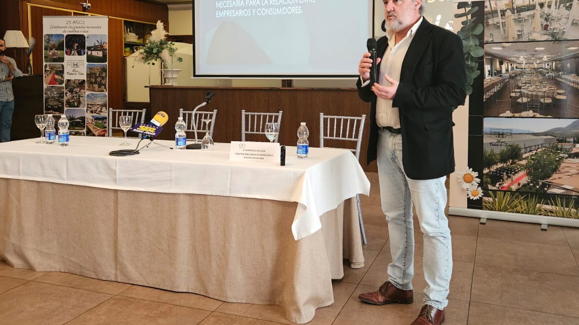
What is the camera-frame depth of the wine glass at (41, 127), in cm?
332.8
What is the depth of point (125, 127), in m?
3.33
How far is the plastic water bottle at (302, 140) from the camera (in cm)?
270.7
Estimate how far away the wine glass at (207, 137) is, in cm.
307.4
